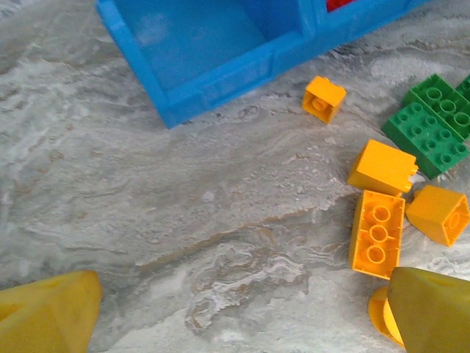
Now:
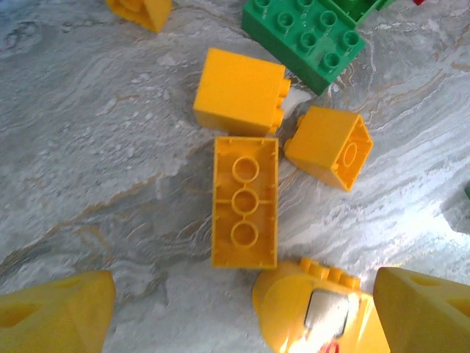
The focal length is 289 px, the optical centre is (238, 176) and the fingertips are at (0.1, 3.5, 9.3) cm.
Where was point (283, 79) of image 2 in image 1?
[413, 164]
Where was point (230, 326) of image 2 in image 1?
[349, 322]
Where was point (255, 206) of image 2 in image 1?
[385, 238]
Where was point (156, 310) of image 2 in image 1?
[299, 296]
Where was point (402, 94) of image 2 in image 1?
out of view
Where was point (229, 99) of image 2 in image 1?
[378, 169]
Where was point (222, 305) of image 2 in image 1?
[345, 305]
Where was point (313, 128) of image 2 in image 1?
[428, 198]
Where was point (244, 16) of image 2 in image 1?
[386, 123]
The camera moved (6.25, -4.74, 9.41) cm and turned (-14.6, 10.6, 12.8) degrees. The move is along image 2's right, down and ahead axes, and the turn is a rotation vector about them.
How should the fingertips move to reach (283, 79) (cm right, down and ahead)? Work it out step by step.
Match in image 1: (413, 164)
Lens distortion: small
Without the rotation = (413, 164) rotated by (14.6, -10.6, -12.8) degrees = (340, 60)
Shift in x = 340 - 283 = 57 px
Pixels from centre = 340 - 238 = 102 px
Depth = (focal length * move right - pixels from centre * move ahead) / shift = (289 * 6.25 - 102 * 9.41) / 57 = (1806.25 - 959.82) / 57 = 846.43 / 57 = 14.8 cm
Right of the camera = (x - centre x) * depth / focal length = (283 - 238) * 14.8 / 289 = 2.3 cm
Down from the camera = (y - centre y) * depth / focal length = (79 - 176) * 14.8 / 289 = -5.0 cm
Offset = (right, down, depth) - fingertips = (2.3, -5.0, 14.8) - (0.1, 3.5, 9.3) = (2.2, -8.5, 5.5) cm
Is that point where the fingertips would close? no
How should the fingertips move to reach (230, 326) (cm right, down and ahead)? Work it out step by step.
Match in image 1: (349, 322)
Lens distortion: small
Without the rotation = (349, 322) rotated by (14.6, -10.6, -12.8) degrees = (303, 215)
Shift in y = 215 - 326 = -111 px
Pixels from centre = 215 - 176 = 39 px
Depth = (focal length * move down - pixels from centre * move ahead) / shift = (289 * (-4.74) - 39 * 9.41) / (-111) = (-1369.86 - 366.99) / (-111) = -1736.85 / (-111) = 15.6 cm
Right of the camera = (x - centre x) * depth / focal length = (230 - 238) * 15.6 / 289 = -0.4 cm
Down from the camera = (y - centre y) * depth / focal length = (326 - 176) * 15.6 / 289 = 8.1 cm
Offset = (right, down, depth) - fingertips = (-0.4, 8.1, 15.6) - (0.1, 3.5, 9.3) = (-0.5, 4.6, 6.3) cm
Is that point where the fingertips would close? no
